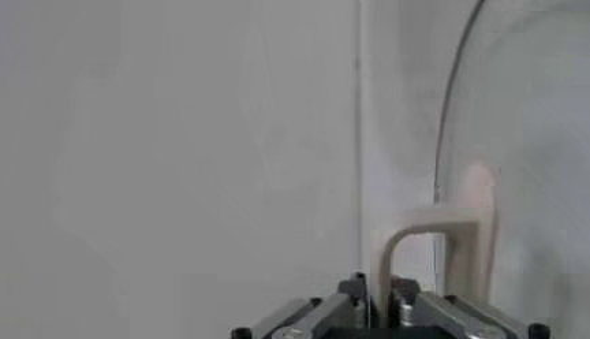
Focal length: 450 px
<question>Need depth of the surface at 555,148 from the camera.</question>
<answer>0.194 m</answer>
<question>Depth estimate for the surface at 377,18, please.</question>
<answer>0.495 m</answer>
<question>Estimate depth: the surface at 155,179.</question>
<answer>0.609 m</answer>
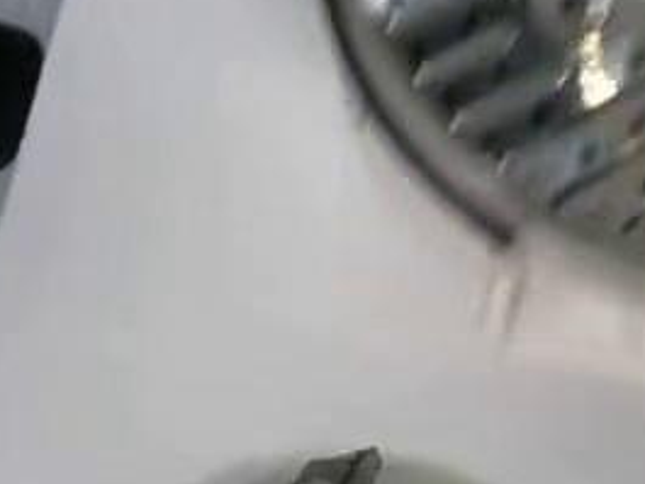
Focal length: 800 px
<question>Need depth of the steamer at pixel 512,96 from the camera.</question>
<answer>0.312 m</answer>
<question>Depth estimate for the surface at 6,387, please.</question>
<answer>0.455 m</answer>
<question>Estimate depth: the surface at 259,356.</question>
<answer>0.448 m</answer>
